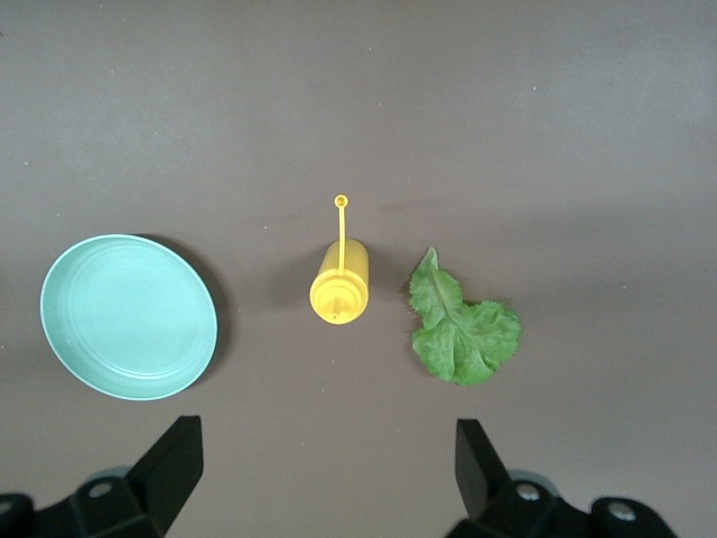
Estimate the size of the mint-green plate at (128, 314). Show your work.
Actual span: about 19.8 cm
Opposite edges: (64, 252), (193, 381)
Span in the image = sqrt((193 - 64)^2 + (381 - 252)^2) = 182 px
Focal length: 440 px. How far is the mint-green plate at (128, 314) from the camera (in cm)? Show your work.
Depth = focal length * actual span / span in the image = 440 * 19.8 / 182 = 47.9 cm
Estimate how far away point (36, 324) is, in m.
0.512
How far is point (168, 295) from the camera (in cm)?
49.3
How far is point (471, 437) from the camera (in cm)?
13.1
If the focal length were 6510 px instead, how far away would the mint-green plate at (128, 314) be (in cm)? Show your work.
Depth = focal length * actual span / span in the image = 6510 * 19.8 / 182 = 708.2 cm
